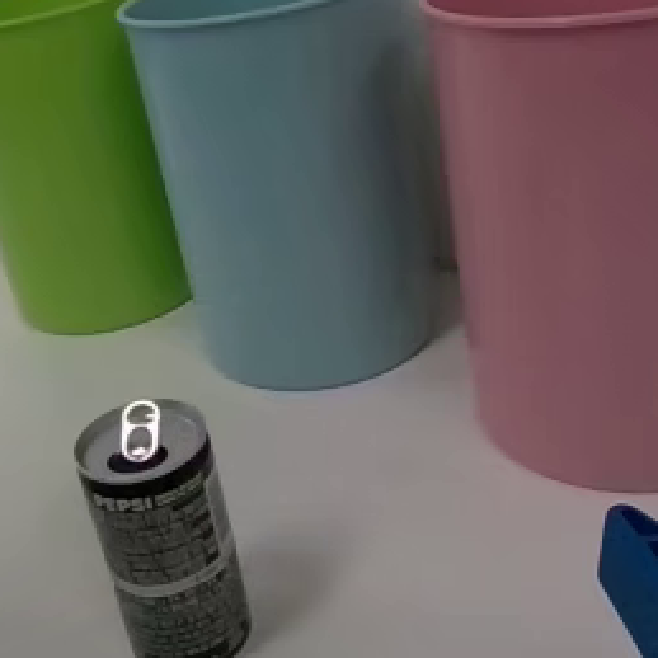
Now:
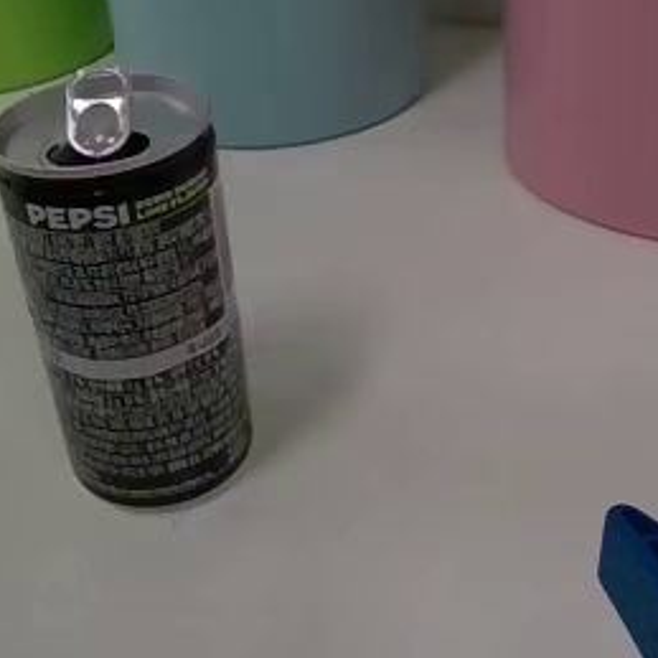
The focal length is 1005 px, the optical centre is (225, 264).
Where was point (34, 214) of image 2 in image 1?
[98, 501]
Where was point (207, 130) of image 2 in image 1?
[204, 444]
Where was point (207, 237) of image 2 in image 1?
[203, 511]
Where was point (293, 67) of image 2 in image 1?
[317, 334]
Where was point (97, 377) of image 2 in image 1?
[139, 594]
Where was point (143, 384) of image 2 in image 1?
[167, 600]
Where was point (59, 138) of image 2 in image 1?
[116, 449]
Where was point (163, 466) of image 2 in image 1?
[184, 651]
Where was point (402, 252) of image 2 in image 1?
[381, 488]
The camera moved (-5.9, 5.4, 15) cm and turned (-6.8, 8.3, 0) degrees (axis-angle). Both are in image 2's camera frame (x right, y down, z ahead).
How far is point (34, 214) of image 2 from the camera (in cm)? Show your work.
In image 1: (98, 501)
Lens distortion: small
Without the rotation = (98, 501) rotated by (6.8, -8.3, 0) degrees = (-50, 383)
Disparity in y = 383 - 214 = 169 px
Pixels from centre = 383 - 264 = 119 px
Depth = (focal length * move down - pixels from centre * move ahead) / disparity = (1005 * 5.4 - 119 * 15) / 169 = (5427 - 1785) / 169 = 3642 / 169 = 21.6 cm
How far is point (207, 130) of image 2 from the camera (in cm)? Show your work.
In image 1: (204, 444)
Lens distortion: small
Without the rotation = (204, 444) rotated by (6.8, -8.3, 0) degrees = (58, 324)
Disparity in y = 324 - 130 = 194 px
Pixels from centre = 324 - 264 = 60 px
Depth = (focal length * move down - pixels from centre * move ahead) / disparity = (1005 * 5.4 - 60 * 15) / 194 = (5427 - 900) / 194 = 4527 / 194 = 23.3 cm
